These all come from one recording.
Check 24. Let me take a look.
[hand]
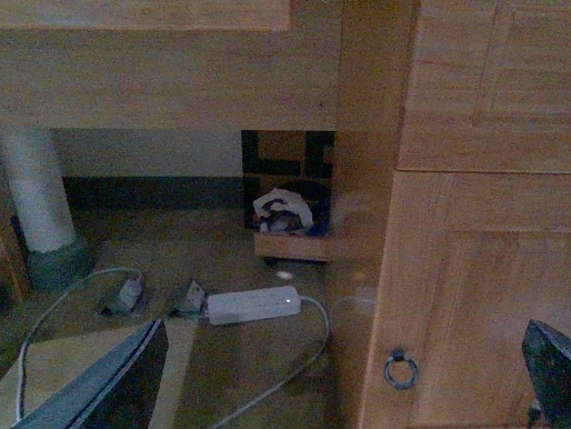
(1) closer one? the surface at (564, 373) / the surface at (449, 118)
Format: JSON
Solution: {"value": "surface at (564, 373)"}
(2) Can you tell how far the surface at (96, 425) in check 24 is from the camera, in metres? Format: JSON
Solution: {"value_m": 0.072}
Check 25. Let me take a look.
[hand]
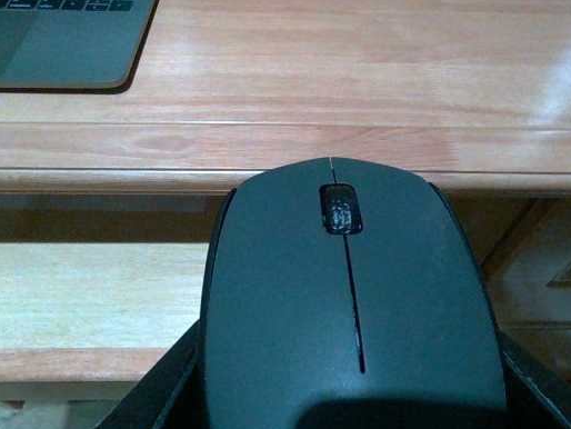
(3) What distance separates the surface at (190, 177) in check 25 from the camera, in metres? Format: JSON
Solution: {"value_m": 0.222}
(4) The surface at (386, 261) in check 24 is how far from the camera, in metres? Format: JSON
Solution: {"value_m": 0.470}
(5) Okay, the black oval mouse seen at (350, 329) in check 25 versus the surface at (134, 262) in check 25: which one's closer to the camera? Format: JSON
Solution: {"value": "black oval mouse seen at (350, 329) in check 25"}
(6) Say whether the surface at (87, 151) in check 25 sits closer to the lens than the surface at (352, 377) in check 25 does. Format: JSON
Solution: {"value": false}
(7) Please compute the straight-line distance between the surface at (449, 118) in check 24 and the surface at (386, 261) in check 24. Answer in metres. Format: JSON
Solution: {"value_m": 0.160}
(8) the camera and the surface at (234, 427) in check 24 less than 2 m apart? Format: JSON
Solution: {"value": true}
